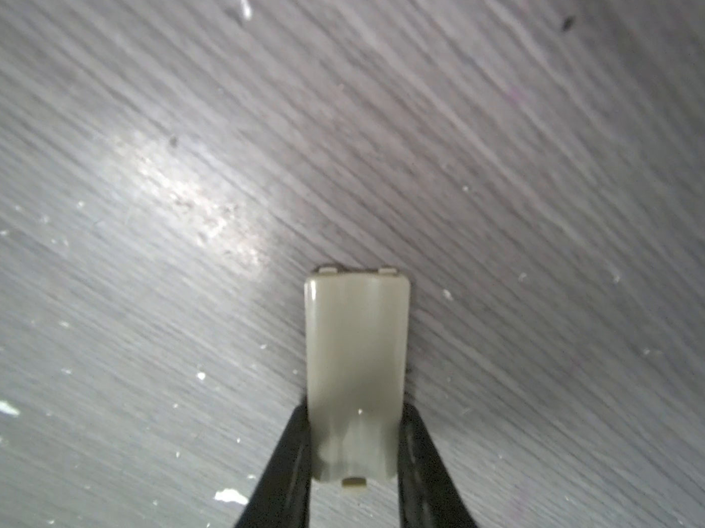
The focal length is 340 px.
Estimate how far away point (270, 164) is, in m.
0.070
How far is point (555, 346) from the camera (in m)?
0.085
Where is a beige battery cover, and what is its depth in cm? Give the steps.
Pixel: (357, 304)
Opposite edges: (306, 376), (403, 377)
Size in pixels = sqrt((403 - 306)**2 + (377 - 376)**2) = 97 px
True size ~ 2.3 cm
Depth = focal length * true size / size in pixels = 340 * 2.3 / 97 = 8.1 cm
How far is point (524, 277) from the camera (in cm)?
7.8
